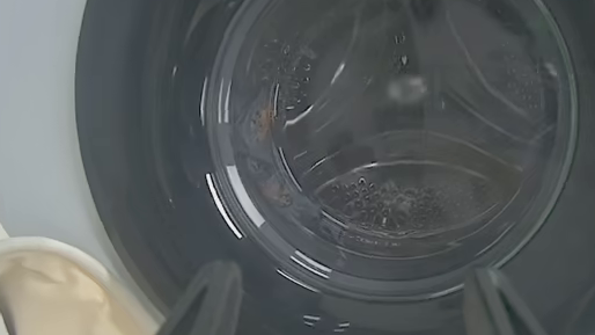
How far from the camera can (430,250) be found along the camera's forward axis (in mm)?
516

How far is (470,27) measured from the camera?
481mm

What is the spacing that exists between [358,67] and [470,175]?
0.14 metres

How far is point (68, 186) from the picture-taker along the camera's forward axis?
0.57 m

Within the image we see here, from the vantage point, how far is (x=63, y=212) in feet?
1.90

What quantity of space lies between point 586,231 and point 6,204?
54.5cm

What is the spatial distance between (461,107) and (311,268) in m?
0.20

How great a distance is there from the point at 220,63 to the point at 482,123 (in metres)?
0.24

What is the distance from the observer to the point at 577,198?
0.45 m

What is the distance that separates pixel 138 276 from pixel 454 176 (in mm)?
299

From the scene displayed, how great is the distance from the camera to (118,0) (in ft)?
1.61

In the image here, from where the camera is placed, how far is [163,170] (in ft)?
1.69

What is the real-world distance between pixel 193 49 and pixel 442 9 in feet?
0.70

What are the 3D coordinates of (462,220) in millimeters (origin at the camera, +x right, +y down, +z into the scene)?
(151, 48, 505)

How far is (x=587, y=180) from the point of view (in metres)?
0.44

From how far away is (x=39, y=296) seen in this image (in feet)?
1.75

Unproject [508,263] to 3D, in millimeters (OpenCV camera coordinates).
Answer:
(185, 83, 473)

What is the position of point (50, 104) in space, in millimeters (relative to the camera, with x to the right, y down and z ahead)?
(-224, -54, 563)
